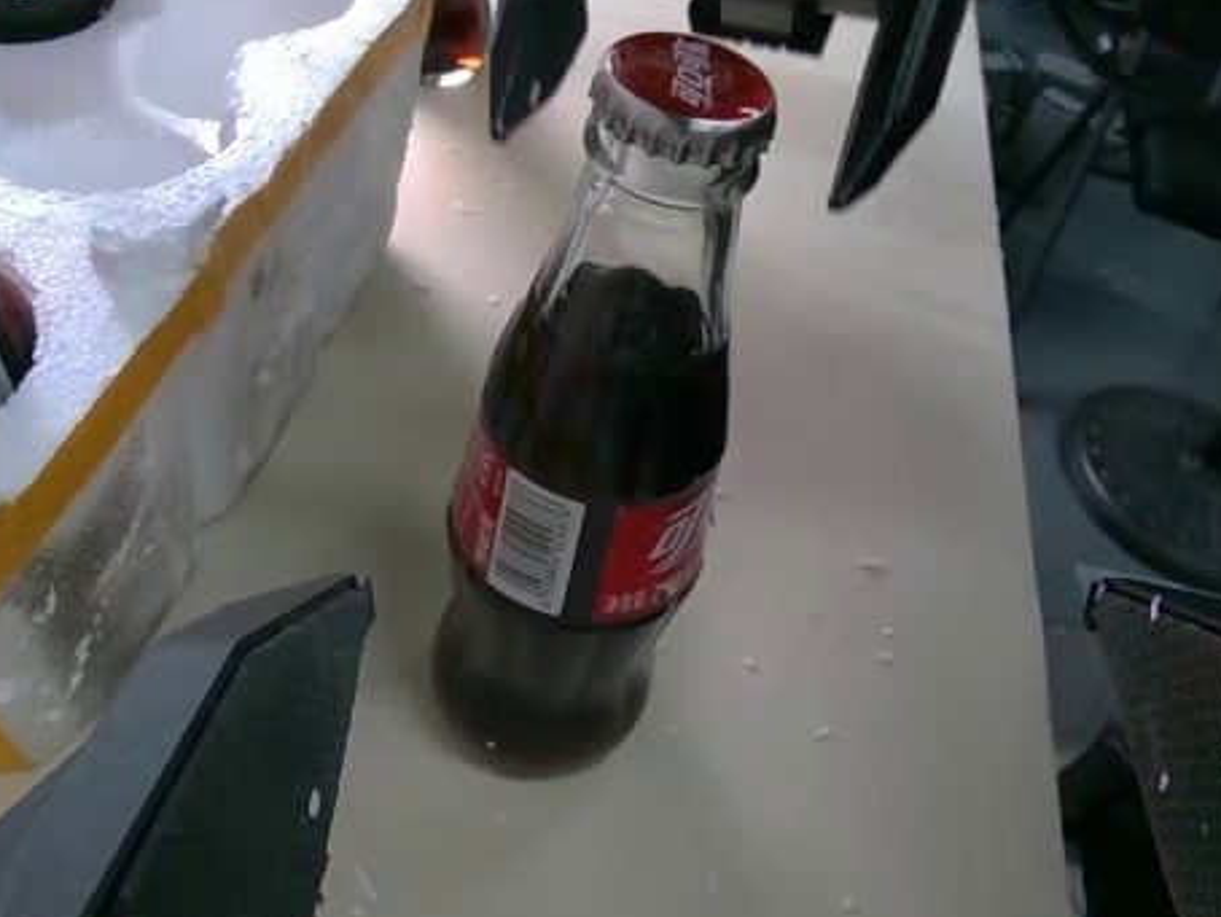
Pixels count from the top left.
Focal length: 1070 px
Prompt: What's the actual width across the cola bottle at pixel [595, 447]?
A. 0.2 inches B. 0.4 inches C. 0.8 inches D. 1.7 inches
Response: D. 1.7 inches

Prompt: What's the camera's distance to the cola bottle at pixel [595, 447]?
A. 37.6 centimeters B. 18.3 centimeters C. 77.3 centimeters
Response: B. 18.3 centimeters

